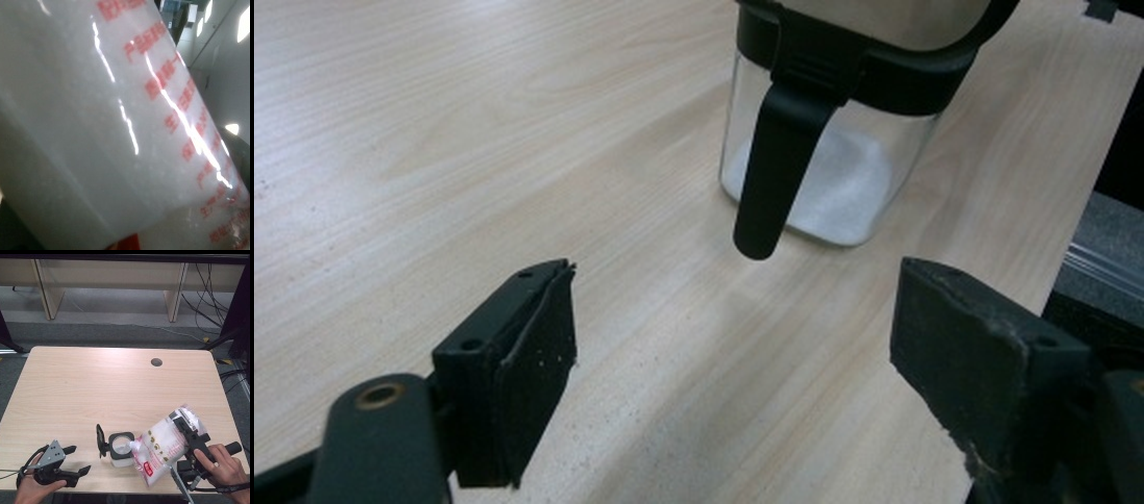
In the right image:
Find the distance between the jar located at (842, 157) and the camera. 15.8 cm.
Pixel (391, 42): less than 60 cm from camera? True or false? True.
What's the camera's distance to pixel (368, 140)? 21.0 cm.
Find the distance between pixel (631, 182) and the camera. 20.7 cm.
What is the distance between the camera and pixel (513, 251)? 17.7 cm.
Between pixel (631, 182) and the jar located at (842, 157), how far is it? 9.5 cm.
